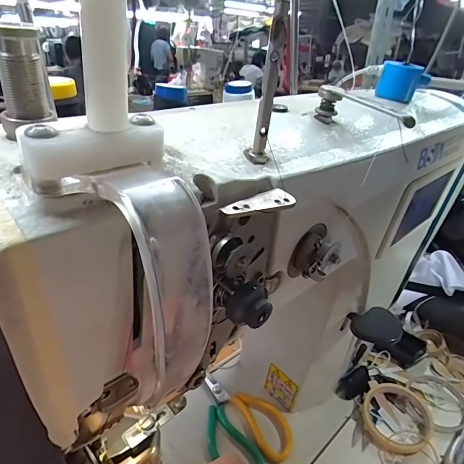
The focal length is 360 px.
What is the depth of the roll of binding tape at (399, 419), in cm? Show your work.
Endpoints: (362, 419), (432, 419)
Actual span: about 9.8 cm
Span in pixels = 432 - 362 = 70 px
Distance = focal length * actual span / span in pixels = 360 * 9.8 / 70 = 50.4 cm
